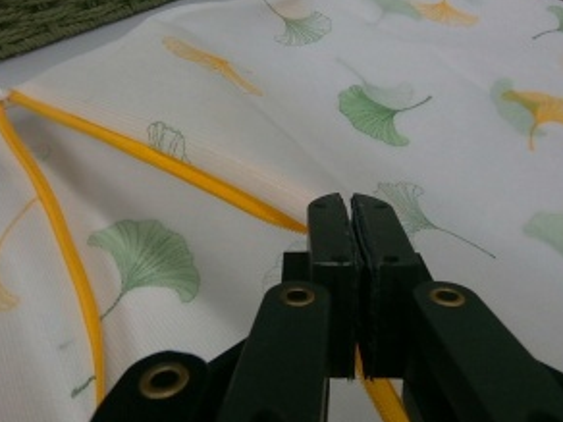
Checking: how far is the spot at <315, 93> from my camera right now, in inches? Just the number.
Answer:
9.8
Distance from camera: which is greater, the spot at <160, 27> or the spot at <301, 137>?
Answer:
spot at <160, 27>
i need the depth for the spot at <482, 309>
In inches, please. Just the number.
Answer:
2.6
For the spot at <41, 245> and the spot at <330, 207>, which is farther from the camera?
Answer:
spot at <41, 245>
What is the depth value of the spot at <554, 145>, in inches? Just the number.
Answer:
9.1
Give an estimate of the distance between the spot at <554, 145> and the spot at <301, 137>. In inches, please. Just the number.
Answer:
5.8
